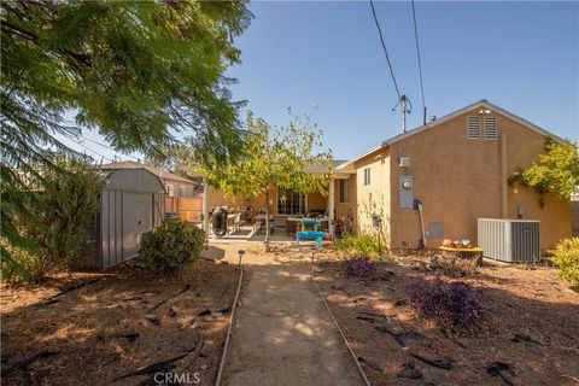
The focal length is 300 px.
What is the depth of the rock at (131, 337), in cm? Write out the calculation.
Edges: (120, 337), (139, 334)
True size: about 26.7 cm
Size in pixels = sqrt((139 - 120)^2 + (337 - 334)^2) = 19 px
Distance = focal length * true size / size in pixels = 300 * 26.7 / 19 = 421.6 cm
